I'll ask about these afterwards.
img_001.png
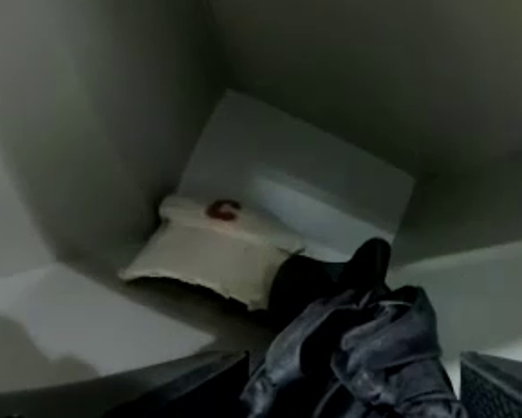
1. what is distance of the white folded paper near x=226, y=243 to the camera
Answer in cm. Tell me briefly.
I'd estimate 24.7 centimetres.
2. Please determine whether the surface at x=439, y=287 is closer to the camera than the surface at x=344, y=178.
yes
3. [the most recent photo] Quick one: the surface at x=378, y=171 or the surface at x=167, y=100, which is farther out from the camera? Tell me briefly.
The surface at x=378, y=171.
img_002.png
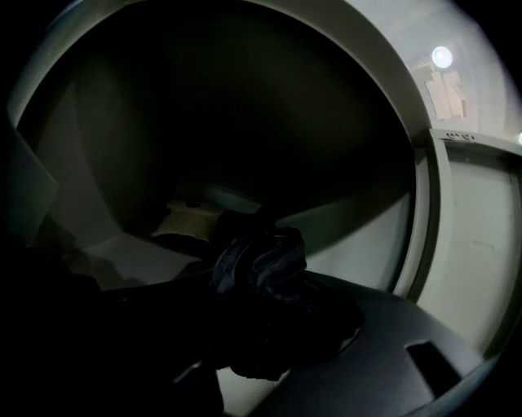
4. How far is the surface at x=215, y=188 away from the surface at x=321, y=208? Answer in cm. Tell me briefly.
Looks like 28.1 centimetres.
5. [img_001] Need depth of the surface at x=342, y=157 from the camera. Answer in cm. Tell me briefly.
34.4 centimetres.
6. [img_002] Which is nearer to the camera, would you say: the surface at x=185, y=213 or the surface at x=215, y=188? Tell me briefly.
It looks like the surface at x=185, y=213 is nearer.
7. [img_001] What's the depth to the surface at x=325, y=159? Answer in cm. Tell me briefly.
The surface at x=325, y=159 sits about 34.7 centimetres away.
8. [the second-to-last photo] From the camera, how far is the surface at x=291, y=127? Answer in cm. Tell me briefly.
The surface at x=291, y=127 sits about 35.3 centimetres away.
